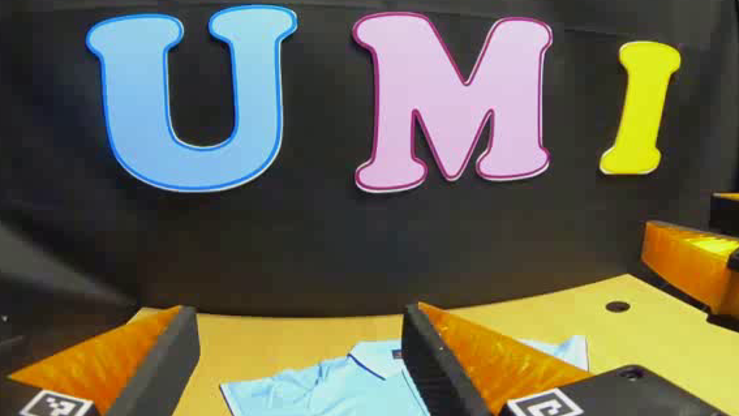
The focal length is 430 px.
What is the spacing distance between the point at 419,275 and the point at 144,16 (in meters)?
0.676

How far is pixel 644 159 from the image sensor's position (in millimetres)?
759

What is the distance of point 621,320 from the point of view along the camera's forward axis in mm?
697

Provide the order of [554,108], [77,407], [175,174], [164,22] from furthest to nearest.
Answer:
[554,108] > [175,174] > [164,22] > [77,407]

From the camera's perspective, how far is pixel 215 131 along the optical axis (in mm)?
583

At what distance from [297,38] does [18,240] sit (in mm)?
655

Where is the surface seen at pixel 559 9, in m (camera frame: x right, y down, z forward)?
(0.358, -0.375, 0.622)

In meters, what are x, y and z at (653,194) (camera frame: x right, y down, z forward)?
(0.649, 0.008, 0.800)

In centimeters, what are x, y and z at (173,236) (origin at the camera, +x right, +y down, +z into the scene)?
(-32.1, 6.6, 65.4)

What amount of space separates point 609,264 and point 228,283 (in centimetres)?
80.1

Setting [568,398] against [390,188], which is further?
[390,188]

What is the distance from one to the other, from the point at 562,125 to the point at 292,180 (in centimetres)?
48.3

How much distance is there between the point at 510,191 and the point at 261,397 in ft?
1.807

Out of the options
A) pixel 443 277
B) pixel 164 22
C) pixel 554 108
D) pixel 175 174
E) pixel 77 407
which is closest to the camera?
pixel 77 407

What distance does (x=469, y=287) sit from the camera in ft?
2.600

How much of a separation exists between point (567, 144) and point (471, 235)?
0.256m

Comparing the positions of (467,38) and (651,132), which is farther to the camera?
(651,132)

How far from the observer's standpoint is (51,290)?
632mm

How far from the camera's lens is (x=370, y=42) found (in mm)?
580

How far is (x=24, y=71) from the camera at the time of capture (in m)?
0.481

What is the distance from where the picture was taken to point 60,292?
645mm

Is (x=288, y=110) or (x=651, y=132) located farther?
(x=651, y=132)

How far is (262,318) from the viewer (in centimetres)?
78.8
